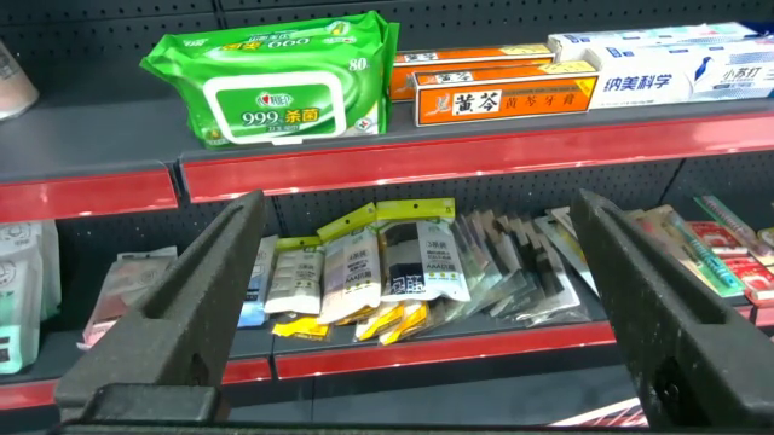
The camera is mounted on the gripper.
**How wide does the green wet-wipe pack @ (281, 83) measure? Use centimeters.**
10.5

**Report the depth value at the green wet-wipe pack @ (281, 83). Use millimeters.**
335

